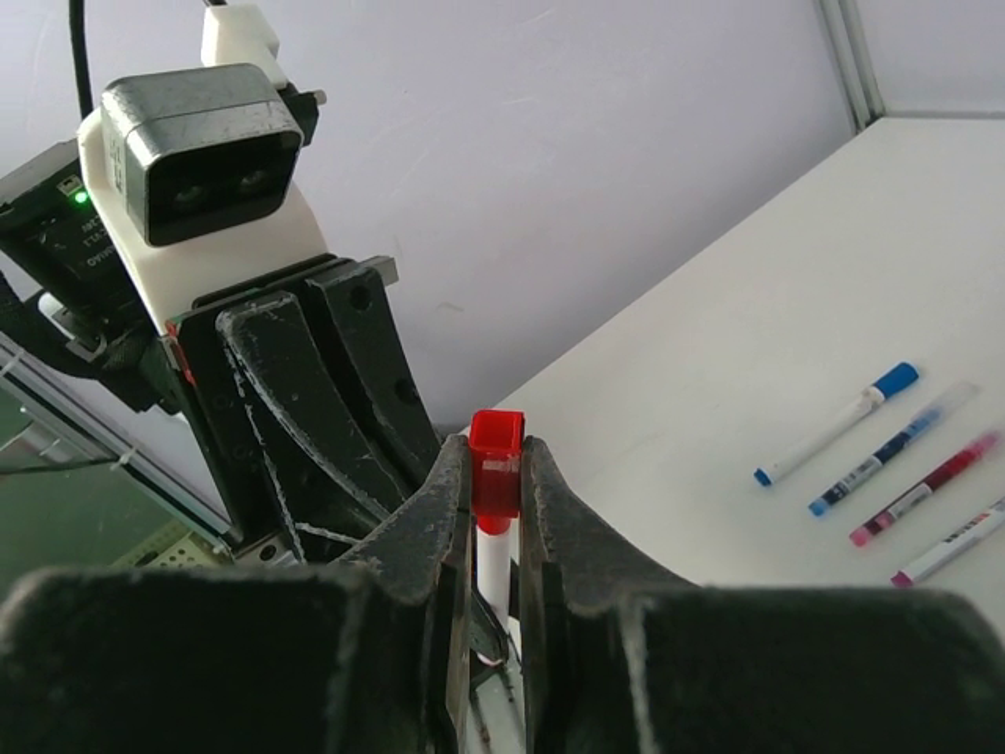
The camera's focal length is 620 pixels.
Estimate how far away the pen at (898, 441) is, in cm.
45.4
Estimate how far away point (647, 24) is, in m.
0.718
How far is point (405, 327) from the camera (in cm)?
78.8
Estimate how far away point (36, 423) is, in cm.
66.4
